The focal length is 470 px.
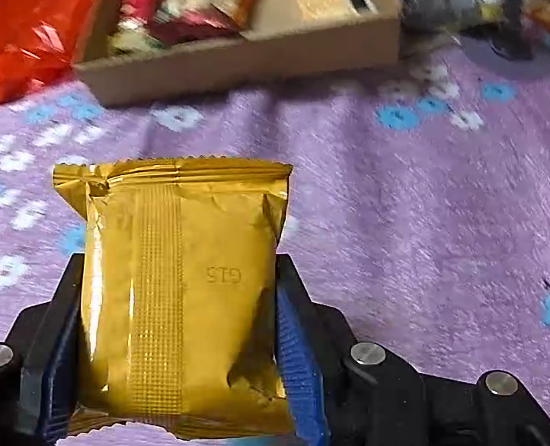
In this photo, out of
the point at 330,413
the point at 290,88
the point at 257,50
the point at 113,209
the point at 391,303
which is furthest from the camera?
the point at 290,88

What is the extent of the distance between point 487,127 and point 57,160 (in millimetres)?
256

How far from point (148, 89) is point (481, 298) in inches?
8.67

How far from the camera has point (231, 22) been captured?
0.816 feet

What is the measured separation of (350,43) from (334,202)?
0.09 meters

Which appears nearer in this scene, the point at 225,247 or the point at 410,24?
the point at 225,247

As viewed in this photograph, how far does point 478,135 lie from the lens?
0.803ft

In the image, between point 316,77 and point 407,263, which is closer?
point 407,263

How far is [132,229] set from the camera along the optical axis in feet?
0.33

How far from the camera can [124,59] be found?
252 millimetres

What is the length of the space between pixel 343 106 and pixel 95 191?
191 millimetres

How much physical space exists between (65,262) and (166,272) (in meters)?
0.14

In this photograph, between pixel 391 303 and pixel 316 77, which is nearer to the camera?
pixel 391 303

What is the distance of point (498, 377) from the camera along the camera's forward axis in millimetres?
79

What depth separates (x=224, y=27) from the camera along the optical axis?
24.2cm

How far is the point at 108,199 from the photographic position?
10.4cm

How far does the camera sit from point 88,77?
263 millimetres

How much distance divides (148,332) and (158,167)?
42 mm

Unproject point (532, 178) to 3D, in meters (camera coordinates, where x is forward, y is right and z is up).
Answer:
(0.219, 0.136, 0.017)

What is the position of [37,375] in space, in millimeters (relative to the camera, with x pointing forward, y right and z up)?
(70, -39, -28)

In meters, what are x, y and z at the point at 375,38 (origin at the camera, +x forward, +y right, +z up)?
(0.244, 0.059, 0.100)

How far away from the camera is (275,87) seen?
0.897 ft

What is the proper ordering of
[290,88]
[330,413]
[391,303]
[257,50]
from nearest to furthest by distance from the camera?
[330,413] → [391,303] → [257,50] → [290,88]
